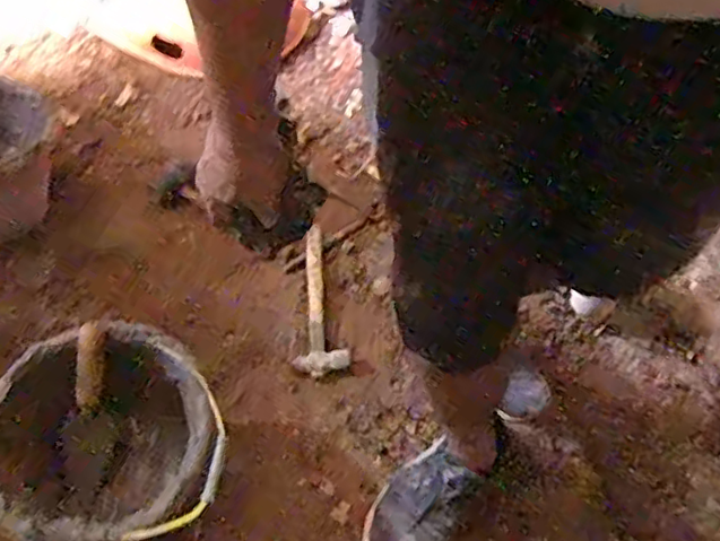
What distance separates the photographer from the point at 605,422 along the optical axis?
1.31m

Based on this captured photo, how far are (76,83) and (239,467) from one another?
0.86m

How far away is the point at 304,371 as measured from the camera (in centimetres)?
110.9

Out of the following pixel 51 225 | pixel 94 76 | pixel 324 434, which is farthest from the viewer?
pixel 94 76

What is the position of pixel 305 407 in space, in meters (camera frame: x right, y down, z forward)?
(-0.084, 0.209, 1.080)

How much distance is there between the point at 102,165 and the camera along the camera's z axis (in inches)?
52.14

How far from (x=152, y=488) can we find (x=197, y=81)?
838 mm

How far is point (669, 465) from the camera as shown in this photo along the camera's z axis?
1270 millimetres

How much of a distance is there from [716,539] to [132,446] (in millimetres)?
954

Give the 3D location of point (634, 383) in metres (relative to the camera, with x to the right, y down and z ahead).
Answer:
(0.490, 0.201, 1.297)

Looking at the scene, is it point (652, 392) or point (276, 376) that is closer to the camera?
point (276, 376)

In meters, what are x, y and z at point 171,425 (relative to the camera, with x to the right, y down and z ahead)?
(-0.285, 0.234, 1.056)

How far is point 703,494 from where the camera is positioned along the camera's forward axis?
1.24m

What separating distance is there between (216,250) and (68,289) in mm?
265

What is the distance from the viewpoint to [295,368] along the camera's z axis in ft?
3.64

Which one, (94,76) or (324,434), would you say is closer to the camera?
(324,434)

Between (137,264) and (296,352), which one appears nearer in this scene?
(296,352)

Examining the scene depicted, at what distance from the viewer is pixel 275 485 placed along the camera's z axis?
102.1 cm

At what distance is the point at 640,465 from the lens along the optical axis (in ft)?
4.21

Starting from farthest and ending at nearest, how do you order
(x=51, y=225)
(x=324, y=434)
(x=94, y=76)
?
1. (x=94, y=76)
2. (x=51, y=225)
3. (x=324, y=434)

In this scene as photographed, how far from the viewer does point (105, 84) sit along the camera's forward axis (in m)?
1.41

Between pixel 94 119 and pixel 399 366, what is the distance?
784 millimetres

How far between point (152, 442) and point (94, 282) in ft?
1.09
